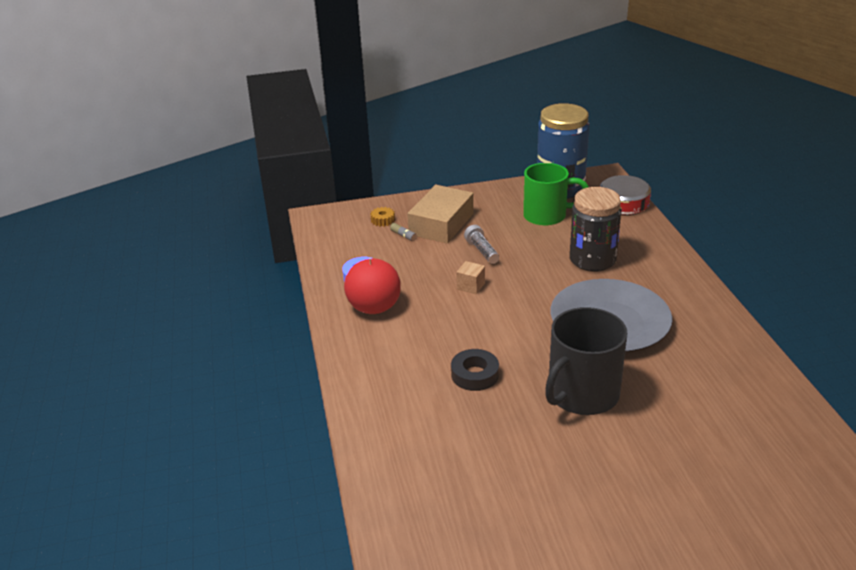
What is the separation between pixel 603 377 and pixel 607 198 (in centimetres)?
34.8

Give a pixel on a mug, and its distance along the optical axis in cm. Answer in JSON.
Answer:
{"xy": [547, 196], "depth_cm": 143.3}

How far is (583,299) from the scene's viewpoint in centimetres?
127.9

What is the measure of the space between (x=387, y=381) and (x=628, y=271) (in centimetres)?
43.2

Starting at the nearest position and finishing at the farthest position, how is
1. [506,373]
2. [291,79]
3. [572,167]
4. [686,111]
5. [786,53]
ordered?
[506,373], [572,167], [291,79], [686,111], [786,53]

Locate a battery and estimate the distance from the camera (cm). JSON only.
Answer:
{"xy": [403, 232], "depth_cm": 144.2}

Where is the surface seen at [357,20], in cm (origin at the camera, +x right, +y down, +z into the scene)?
(-23.7, -88.2, 294.0)

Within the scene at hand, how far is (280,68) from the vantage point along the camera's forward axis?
380.7cm

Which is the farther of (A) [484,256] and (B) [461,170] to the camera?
(B) [461,170]

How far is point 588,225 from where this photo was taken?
1.30 metres

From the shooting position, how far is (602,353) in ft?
3.41

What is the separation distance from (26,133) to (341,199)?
1.20m

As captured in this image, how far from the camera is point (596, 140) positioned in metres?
3.74

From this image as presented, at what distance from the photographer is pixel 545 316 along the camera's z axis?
1263 mm

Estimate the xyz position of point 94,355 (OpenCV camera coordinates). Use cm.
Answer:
(-101.0, 21.5, 267.3)

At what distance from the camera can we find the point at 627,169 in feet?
11.54

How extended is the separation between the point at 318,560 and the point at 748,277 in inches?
66.54

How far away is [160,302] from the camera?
113.71 inches

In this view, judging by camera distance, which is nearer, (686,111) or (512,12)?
(686,111)
